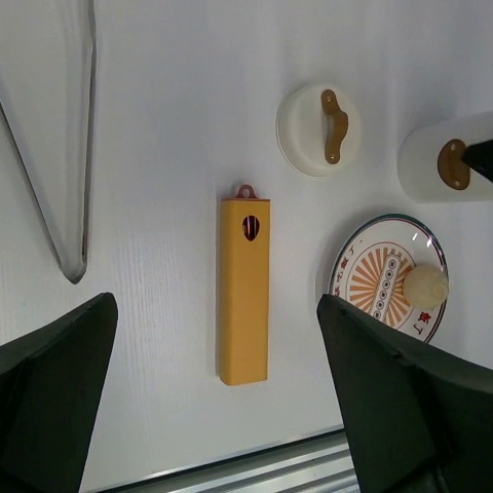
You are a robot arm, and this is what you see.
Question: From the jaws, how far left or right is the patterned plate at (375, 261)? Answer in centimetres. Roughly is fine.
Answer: 19 cm to the right

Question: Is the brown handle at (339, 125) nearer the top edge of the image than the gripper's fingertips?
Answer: yes

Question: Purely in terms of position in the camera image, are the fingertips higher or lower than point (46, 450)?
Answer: higher

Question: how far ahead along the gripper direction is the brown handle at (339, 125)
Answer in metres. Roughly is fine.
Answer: around 0.31 m

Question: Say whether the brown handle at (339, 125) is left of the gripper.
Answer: no

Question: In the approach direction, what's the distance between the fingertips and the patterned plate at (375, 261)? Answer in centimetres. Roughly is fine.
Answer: around 24 cm

